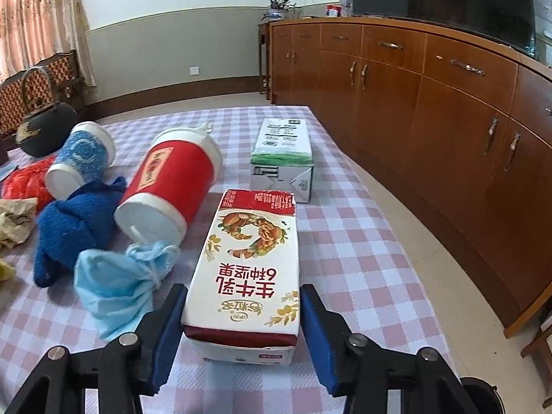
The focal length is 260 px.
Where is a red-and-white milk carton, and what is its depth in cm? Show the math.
Location: (252, 262)
Endpoints: (193, 273), (298, 279)
Apparent span = √((298 − 193)² + (279 − 273)²) = 105 px
True span ≈ 4.9 cm
Depth = focal length × true span ÷ apparent span = 260 × 4.9 ÷ 105 = 12.1 cm
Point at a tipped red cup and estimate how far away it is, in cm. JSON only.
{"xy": [168, 187], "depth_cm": 15.9}
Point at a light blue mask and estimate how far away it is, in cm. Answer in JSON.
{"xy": [119, 282], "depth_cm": 12.4}
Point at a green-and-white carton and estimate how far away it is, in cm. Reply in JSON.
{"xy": [283, 149], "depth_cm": 21.3}
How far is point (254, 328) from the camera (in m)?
0.094
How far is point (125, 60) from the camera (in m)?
1.904
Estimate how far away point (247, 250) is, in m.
0.128
